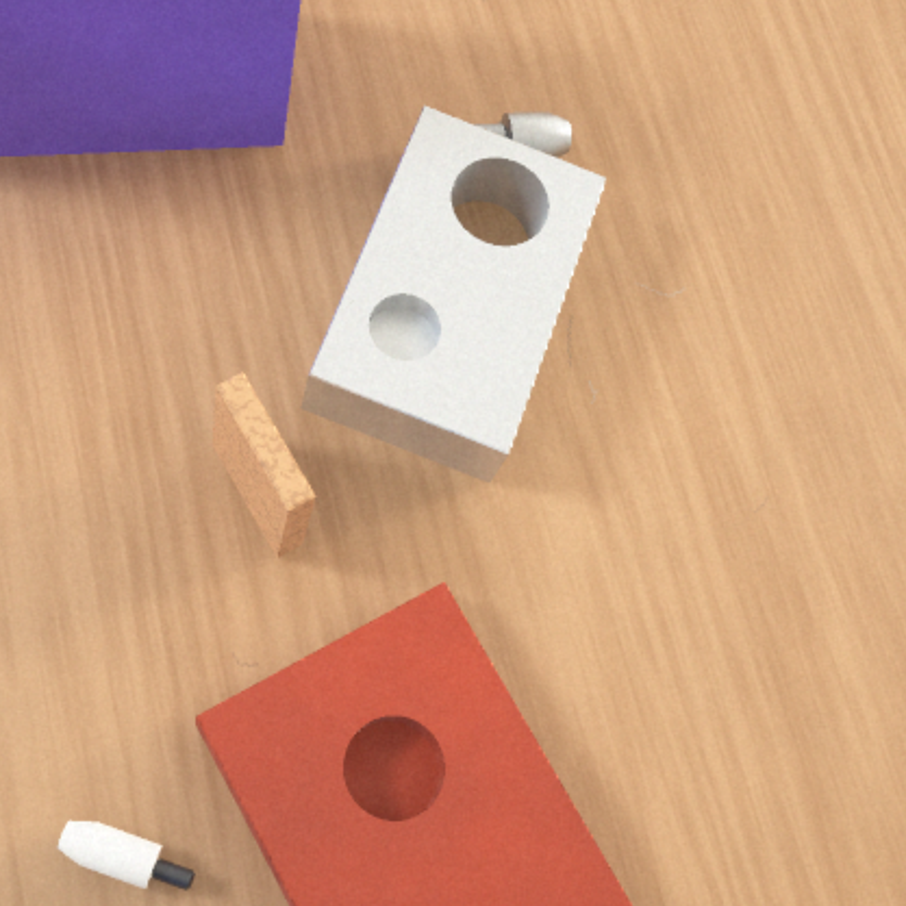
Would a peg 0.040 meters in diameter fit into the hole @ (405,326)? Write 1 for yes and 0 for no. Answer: 0
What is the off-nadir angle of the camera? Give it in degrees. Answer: 22
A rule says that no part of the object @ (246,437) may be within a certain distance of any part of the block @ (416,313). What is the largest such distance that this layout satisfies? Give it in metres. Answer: 0.021
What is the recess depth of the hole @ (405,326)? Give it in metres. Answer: 0.010
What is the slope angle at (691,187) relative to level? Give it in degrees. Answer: 0
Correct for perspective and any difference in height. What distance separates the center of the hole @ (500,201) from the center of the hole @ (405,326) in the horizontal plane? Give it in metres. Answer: 0.054
